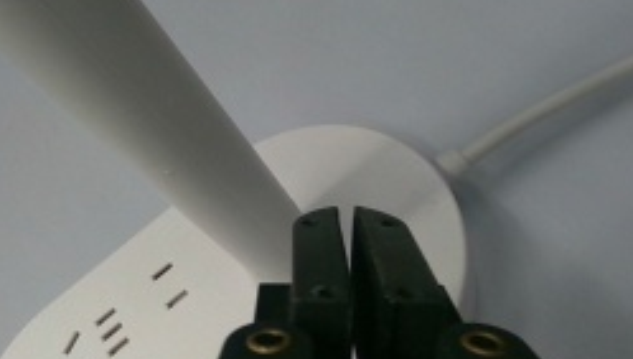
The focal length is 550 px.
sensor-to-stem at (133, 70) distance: 89 millimeters.
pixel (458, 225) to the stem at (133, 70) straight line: 103 millimeters.
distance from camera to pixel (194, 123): 103 millimeters.
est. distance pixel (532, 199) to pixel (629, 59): 60 millimeters.
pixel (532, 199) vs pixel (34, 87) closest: Pixel (532, 199).
